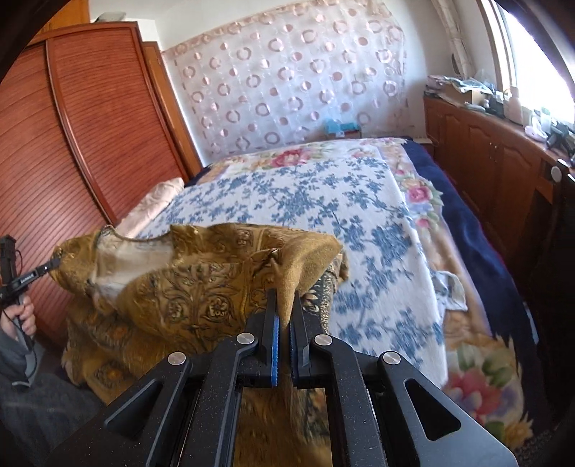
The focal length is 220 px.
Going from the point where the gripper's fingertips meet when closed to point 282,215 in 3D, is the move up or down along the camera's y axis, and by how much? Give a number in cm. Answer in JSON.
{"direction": "up", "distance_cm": 7.2}

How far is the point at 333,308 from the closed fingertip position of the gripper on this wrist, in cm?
8.9

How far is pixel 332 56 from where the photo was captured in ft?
4.67

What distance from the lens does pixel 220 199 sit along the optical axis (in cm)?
46.2

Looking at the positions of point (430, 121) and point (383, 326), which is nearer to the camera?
point (383, 326)

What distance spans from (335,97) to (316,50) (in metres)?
0.50

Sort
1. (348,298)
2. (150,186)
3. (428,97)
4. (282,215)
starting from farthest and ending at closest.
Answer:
(428,97) → (150,186) → (282,215) → (348,298)

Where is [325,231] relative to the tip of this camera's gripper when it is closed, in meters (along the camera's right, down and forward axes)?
(0.057, -0.045, 0.160)

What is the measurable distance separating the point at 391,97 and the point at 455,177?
0.92 m

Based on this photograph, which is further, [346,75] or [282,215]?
[346,75]

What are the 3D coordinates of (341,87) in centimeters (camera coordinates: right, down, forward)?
(54.2, -136.5, 161.6)

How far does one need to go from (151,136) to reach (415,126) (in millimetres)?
2210

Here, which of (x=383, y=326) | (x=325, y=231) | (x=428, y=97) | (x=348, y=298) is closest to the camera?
(x=383, y=326)

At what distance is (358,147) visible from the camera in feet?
3.96

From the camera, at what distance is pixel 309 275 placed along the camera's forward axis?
0.414ft

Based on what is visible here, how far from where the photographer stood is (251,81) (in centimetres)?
169.9

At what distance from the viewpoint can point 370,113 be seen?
1.69 m

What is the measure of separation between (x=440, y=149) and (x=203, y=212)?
197.9 cm

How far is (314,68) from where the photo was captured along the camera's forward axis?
1537mm

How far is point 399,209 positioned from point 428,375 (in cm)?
22.3

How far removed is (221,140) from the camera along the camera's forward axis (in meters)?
2.18

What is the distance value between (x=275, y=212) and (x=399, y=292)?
0.760 feet

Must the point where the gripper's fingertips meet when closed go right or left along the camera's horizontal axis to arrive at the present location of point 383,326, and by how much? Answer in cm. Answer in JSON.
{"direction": "right", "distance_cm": 8.7}

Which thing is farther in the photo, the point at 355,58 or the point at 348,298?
the point at 355,58

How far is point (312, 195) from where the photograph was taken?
1.215 ft

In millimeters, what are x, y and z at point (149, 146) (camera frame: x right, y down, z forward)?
(-808, -557, 1094)

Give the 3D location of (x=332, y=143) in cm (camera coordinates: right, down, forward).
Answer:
(33.9, -62.6, 134.7)
